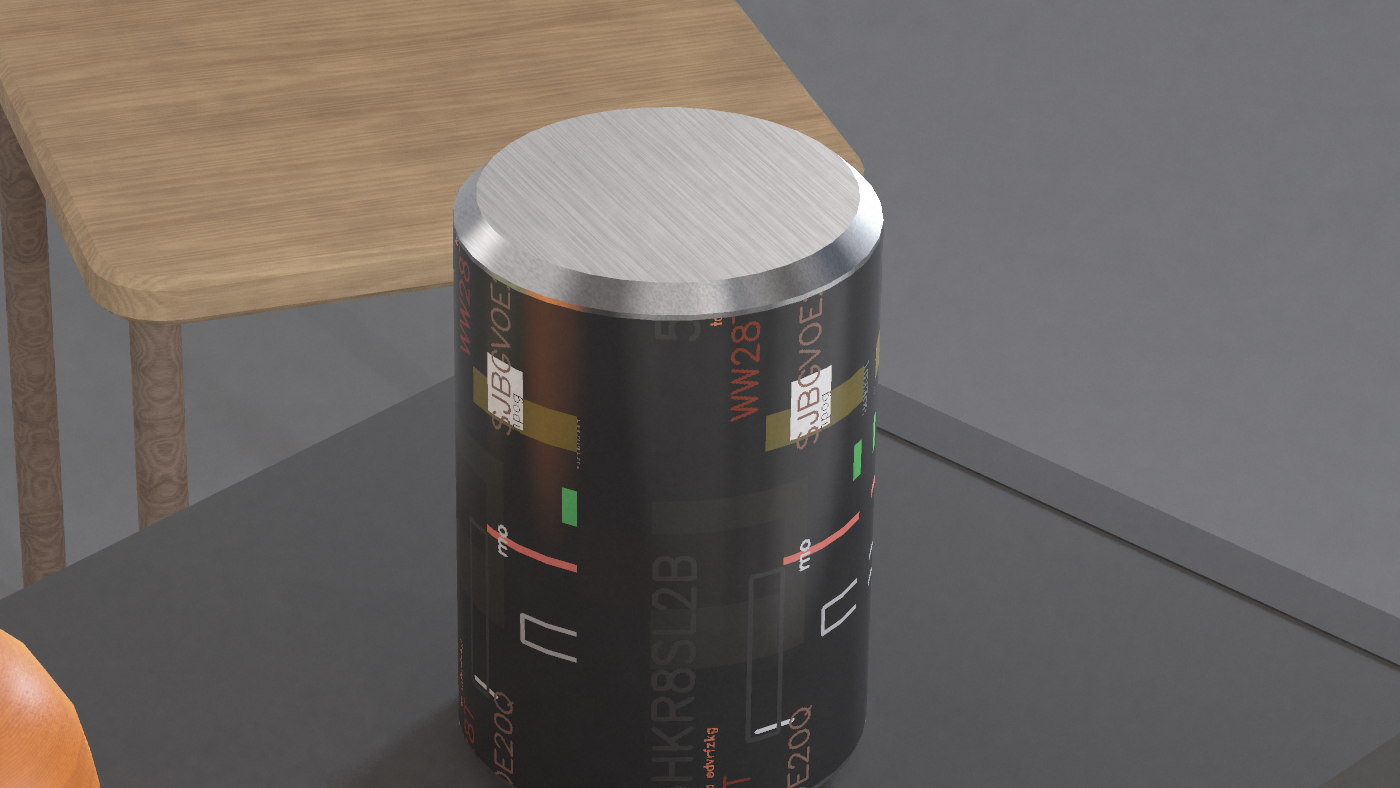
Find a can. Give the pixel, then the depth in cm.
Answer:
(665, 453), 84.8 cm

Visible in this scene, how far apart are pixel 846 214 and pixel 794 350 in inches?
1.10

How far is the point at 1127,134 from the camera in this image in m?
3.881

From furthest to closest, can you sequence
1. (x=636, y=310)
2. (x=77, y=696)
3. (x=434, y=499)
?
(x=434, y=499) > (x=77, y=696) > (x=636, y=310)

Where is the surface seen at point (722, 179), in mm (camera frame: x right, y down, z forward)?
(4, -37, 869)

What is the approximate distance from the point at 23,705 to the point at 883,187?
300.5 centimetres

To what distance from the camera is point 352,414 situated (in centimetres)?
348.6

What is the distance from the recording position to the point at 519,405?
85.4 cm

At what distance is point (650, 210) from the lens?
859 millimetres

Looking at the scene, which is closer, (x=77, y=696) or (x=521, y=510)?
(x=521, y=510)

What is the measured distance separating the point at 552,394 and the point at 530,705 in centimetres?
6.4

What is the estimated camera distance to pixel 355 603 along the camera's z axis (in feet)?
3.135

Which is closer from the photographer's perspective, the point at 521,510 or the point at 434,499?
the point at 521,510

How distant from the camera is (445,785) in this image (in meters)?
0.902

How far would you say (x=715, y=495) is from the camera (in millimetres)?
853

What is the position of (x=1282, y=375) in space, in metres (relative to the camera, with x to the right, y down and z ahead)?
(0.410, -0.013, 3.552)

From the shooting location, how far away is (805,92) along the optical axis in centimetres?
289.2

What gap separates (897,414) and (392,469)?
0.104m
